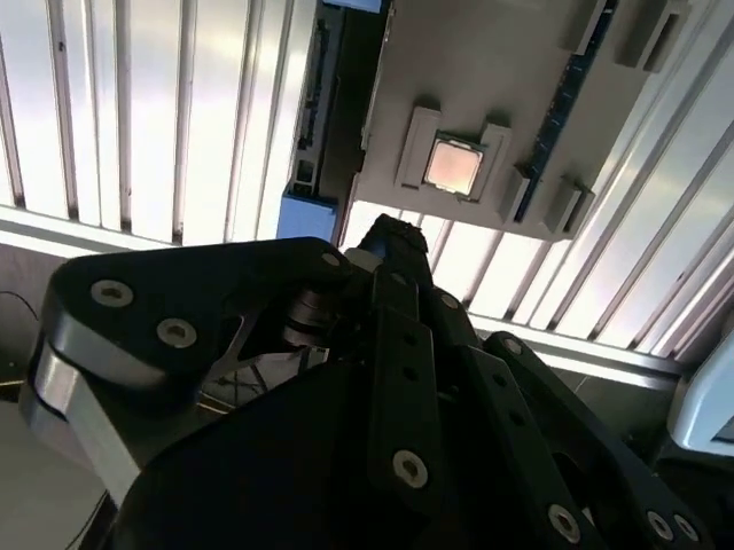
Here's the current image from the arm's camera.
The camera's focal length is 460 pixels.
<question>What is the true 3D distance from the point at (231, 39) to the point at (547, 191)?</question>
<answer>233 mm</answer>
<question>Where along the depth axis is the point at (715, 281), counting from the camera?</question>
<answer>About 365 mm.</answer>
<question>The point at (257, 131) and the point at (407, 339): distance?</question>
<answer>260 mm</answer>
